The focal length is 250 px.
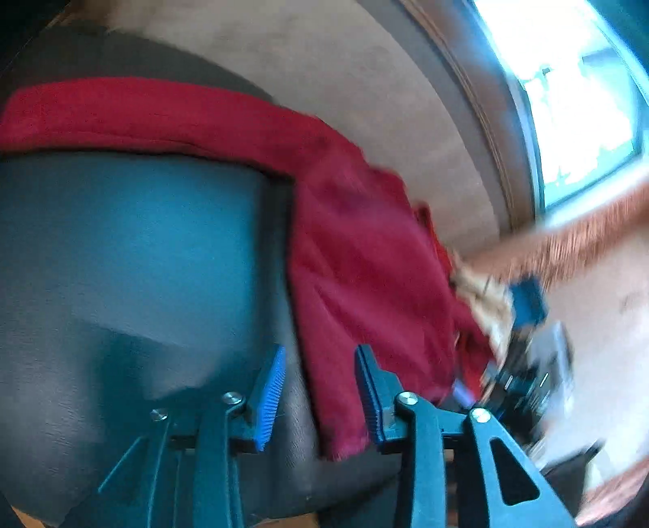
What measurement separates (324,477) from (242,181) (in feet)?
0.80

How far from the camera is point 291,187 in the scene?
0.778 feet

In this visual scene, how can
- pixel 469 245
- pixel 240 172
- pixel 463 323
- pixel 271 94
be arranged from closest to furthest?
pixel 240 172 < pixel 271 94 < pixel 463 323 < pixel 469 245

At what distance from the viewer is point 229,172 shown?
185 millimetres

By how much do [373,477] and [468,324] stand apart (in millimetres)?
445

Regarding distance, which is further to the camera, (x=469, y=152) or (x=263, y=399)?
(x=469, y=152)

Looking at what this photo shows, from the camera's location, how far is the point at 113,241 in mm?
100

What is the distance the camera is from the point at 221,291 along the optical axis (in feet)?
0.47

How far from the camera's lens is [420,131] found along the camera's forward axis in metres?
0.46

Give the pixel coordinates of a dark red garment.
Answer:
[365,260]

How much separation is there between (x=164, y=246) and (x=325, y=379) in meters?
0.14

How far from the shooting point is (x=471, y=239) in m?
0.85

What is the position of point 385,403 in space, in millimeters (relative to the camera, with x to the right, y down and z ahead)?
(21, 40, 72)

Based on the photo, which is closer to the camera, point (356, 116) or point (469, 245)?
point (356, 116)

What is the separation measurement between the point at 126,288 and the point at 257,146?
0.18 metres

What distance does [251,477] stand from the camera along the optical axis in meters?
0.10

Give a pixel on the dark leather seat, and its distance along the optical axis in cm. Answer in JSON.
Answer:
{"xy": [134, 252], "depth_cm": 10.9}

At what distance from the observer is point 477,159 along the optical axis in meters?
0.53

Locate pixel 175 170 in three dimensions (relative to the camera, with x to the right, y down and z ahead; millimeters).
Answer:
(-108, -81, 146)
